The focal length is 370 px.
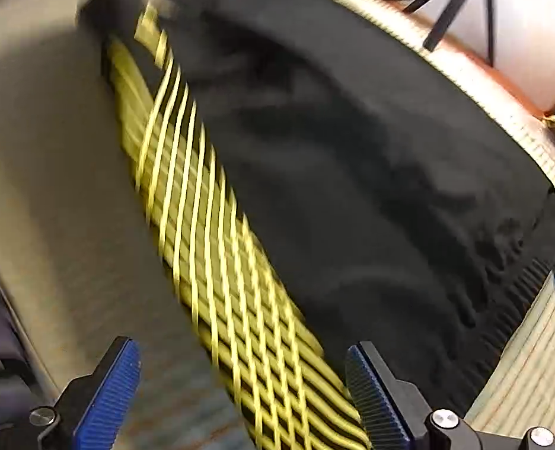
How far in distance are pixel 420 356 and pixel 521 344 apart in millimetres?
92

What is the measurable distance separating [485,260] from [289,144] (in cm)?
14.3

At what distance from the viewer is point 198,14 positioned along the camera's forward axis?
321 millimetres

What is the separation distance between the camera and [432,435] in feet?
0.211

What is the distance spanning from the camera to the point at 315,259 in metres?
0.191

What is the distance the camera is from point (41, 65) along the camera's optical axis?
0.259 metres

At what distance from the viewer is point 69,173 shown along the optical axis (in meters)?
0.198

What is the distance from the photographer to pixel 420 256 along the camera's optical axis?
0.202 meters

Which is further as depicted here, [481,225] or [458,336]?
[481,225]

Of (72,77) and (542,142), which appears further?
(542,142)

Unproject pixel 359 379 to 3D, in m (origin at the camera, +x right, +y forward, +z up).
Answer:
(0.024, 0.095, -0.043)

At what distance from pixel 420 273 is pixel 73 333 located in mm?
185

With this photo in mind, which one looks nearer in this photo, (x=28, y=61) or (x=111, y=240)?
(x=111, y=240)

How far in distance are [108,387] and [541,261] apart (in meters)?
0.272

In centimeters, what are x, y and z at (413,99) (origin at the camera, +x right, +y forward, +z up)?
(12.2, 29.9, 11.3)

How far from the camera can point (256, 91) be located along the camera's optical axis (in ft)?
0.841

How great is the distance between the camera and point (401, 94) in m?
0.299
